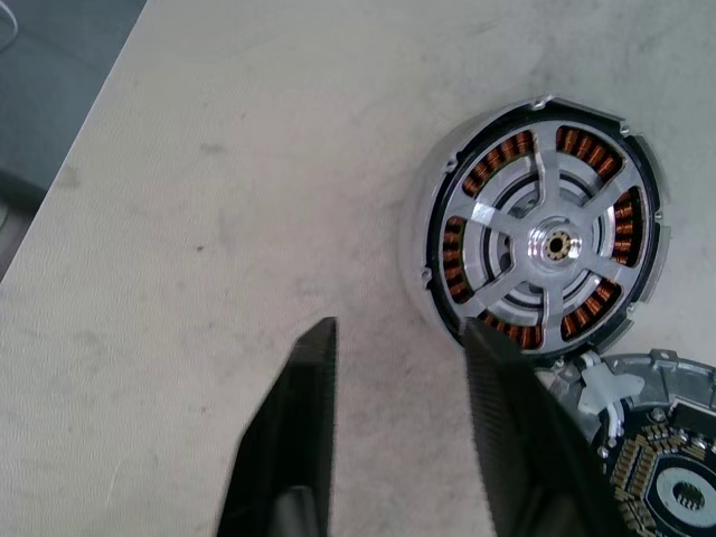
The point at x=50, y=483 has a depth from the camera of 15.4 centimetres.
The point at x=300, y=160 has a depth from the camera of 15.8 centimetres.
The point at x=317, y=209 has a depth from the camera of 16.1 centimetres.
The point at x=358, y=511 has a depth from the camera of 17.1 centimetres.
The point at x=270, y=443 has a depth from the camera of 6.5 centimetres.
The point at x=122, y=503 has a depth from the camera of 15.9 centimetres.
